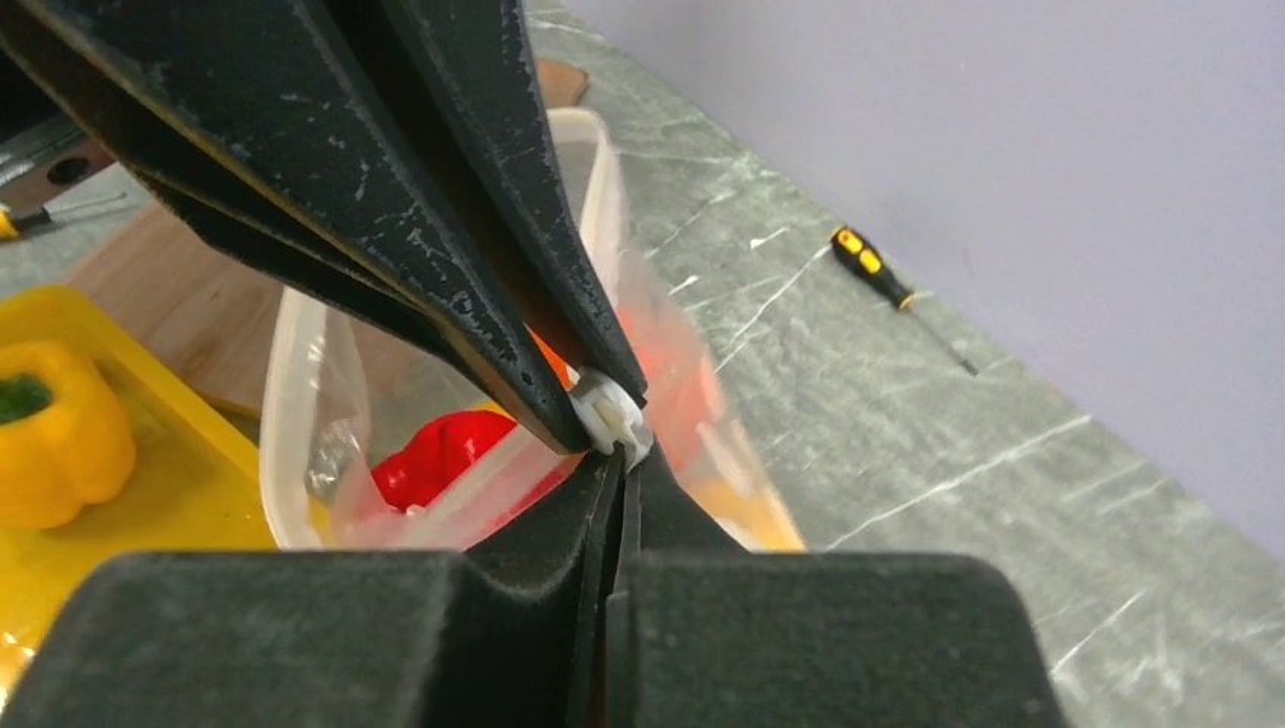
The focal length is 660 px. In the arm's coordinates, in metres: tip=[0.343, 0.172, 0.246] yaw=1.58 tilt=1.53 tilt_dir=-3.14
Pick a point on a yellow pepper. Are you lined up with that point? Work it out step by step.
Yellow pepper: at (68, 451)
Where the gripper would land if it went straight down: (565, 674)
Gap right in the image ≈ -0.235 m
Gap up in the image ≈ 0.071 m
Image right, in the arm's axes = (cos(yaw), sin(yaw)) = (cos(1.58), sin(1.58)) = (-0.009, 1.000)
Image up, in the arm's axes = (-sin(yaw), cos(yaw)) = (-1.000, -0.009)
Move = gap right × image right + gap up × image up = -0.235 × (-0.009, 1.000) + 0.071 × (-1.000, -0.009) = (-0.069, -0.236) m
Goal = tip + move = (0.343, 0.172) + (-0.069, -0.236) = (0.274, -0.064) m
Distance to move = √((-0.069)² + (-0.236)²) = 0.246 m
Lined up (within 0.02 m)? 0.246 ≥ 0.02, so no
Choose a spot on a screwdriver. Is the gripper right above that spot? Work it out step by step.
Screwdriver: at (858, 257)
Where the gripper would land if it went straight down: (565, 674)
Gap right in the image ≈ 0.208 m
Gap up in the image ≈ 0.318 m
Image right, in the arm's axes = (cos(yaw), sin(yaw)) = (cos(1.58), sin(1.58)) = (-0.009, 1.000)
Image up, in the arm's axes = (-sin(yaw), cos(yaw)) = (-1.000, -0.009)
Move = gap right × image right + gap up × image up = 0.208 × (-0.009, 1.000) + 0.318 × (-1.000, -0.009) = (-0.320, 0.205) m
Goal = tip + move = (0.343, 0.172) + (-0.320, 0.205) = (0.023, 0.377) m
Distance to move = √((-0.320)² + 0.205²) = 0.380 m
Lined up (within 0.02 m)? 0.380 ≥ 0.02, so no
